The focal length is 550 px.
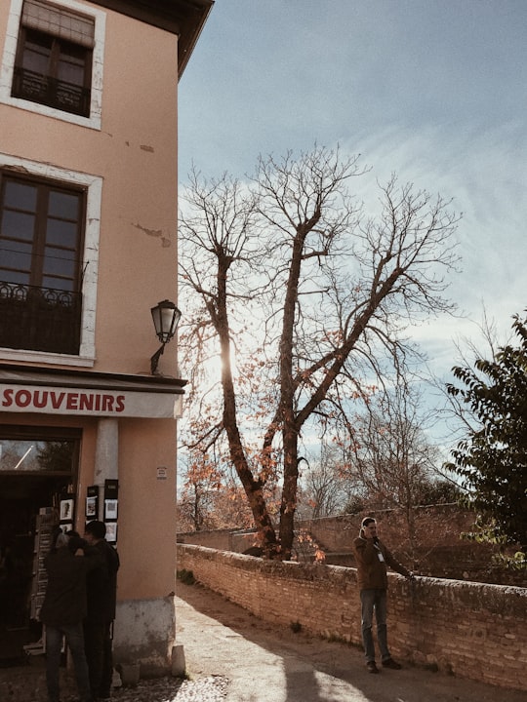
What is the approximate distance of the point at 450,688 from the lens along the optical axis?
6191 millimetres

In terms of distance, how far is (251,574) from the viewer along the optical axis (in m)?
12.5

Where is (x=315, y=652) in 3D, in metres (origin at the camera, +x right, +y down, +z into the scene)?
(0.80, 4.61, 8.33)

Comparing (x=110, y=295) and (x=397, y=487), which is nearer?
(x=110, y=295)

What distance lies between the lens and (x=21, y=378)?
6625 mm

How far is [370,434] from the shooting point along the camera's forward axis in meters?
12.8

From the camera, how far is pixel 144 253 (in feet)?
27.5

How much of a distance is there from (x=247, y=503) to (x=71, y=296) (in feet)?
27.1

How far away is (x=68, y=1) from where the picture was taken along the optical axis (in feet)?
30.1

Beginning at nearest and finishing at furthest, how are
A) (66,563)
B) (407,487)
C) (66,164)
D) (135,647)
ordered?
(66,563), (135,647), (66,164), (407,487)

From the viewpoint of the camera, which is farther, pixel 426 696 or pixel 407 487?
pixel 407 487

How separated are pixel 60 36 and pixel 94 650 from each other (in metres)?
9.14

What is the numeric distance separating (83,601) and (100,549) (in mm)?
635

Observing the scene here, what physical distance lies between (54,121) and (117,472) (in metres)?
5.40

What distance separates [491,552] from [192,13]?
17095 mm

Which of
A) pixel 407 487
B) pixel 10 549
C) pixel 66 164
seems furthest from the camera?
pixel 407 487

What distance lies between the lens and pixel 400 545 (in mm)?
18656

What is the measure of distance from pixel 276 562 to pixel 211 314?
5833 millimetres

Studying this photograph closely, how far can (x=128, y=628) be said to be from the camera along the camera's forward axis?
6.79m

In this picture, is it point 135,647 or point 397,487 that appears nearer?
point 135,647

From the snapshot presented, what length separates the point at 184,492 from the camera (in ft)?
47.4

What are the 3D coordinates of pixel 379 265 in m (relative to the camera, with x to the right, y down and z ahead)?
(2.92, -2.16, 13.80)

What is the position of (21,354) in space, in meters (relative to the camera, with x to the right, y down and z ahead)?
(-3.10, 0.04, 7.00)
